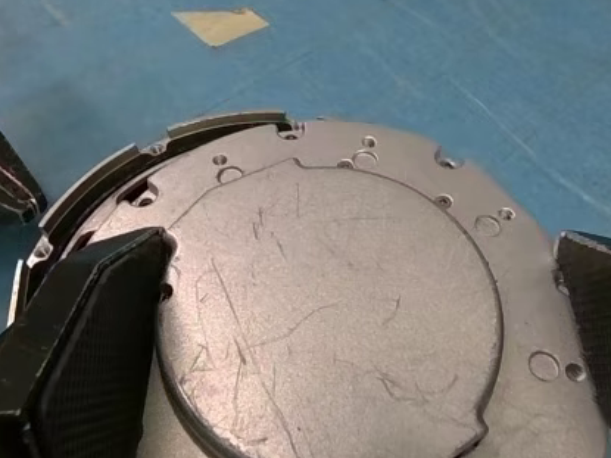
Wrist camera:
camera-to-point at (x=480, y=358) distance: 8 centimeters
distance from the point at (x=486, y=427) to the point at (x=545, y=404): 1 centimeter
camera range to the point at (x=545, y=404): 8 centimeters
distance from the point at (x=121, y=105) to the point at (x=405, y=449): 15 centimeters
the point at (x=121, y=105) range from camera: 19 centimeters
